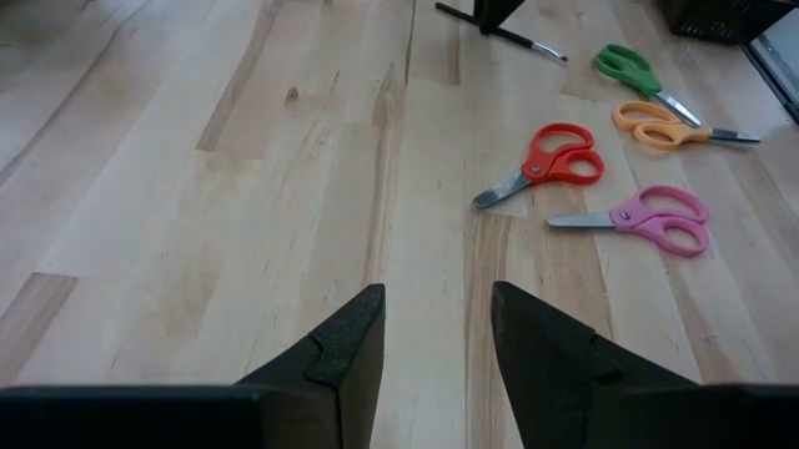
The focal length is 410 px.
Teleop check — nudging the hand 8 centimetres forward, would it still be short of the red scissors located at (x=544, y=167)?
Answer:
yes
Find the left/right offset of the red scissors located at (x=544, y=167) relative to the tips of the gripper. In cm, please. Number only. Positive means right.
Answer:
8.7
